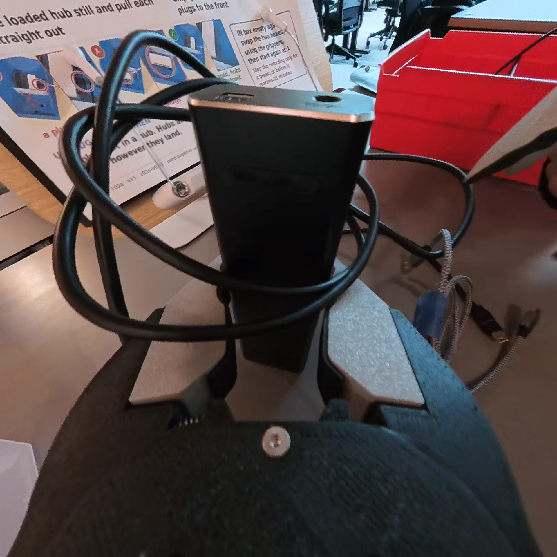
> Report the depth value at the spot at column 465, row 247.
Depth: 9.7in.
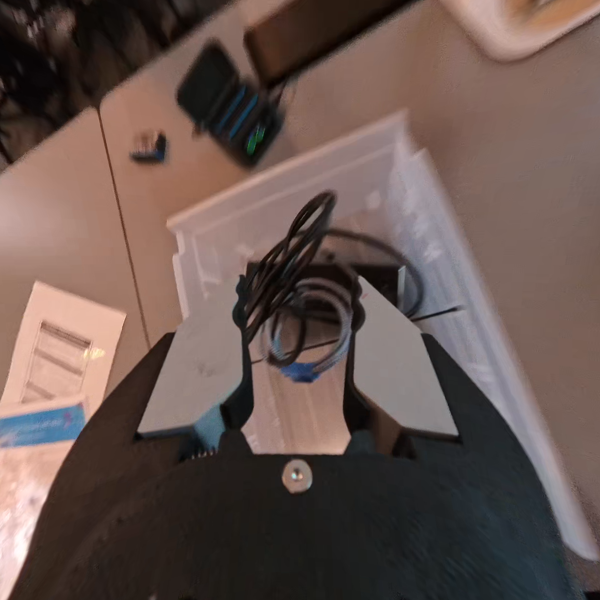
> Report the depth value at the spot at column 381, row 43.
Depth: 11.8in.
